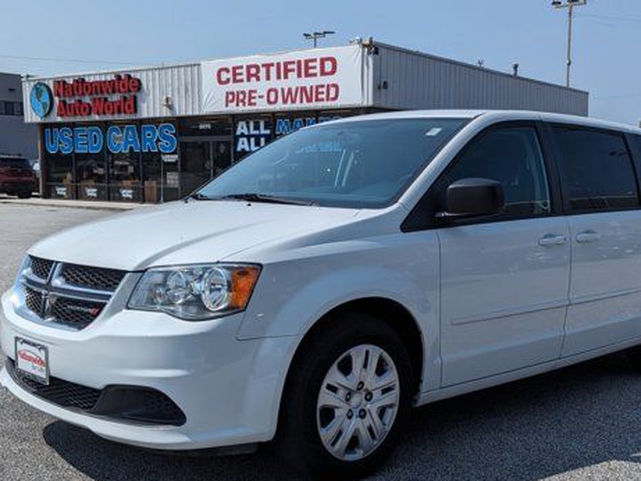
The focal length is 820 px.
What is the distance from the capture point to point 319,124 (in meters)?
5.50

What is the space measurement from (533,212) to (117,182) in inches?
1086

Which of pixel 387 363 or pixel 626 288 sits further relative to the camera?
pixel 626 288

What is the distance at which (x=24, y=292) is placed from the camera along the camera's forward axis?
14.0 feet

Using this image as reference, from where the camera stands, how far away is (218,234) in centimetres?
378

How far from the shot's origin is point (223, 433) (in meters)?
3.47

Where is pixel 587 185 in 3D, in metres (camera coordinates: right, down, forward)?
(1.70, -0.35, 5.17)

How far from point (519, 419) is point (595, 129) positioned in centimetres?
203

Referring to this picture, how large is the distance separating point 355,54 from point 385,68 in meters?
0.95

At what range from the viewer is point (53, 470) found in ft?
13.2

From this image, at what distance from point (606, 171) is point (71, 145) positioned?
29412 millimetres

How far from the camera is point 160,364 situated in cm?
342

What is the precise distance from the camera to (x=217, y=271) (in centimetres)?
350

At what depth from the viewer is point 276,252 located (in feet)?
11.7

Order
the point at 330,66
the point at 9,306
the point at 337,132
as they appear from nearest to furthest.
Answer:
1. the point at 9,306
2. the point at 337,132
3. the point at 330,66

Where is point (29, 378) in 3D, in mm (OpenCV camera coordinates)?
(-1389, 663, 3990)

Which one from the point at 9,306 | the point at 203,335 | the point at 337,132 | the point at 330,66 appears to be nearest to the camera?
the point at 203,335

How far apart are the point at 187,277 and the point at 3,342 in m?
1.33

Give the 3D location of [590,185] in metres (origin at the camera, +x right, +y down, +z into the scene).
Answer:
(1.73, -0.35, 5.19)

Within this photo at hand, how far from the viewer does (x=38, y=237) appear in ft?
55.2

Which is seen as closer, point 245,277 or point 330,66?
point 245,277

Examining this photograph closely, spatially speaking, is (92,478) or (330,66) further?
(330,66)

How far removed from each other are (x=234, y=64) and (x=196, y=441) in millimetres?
23854
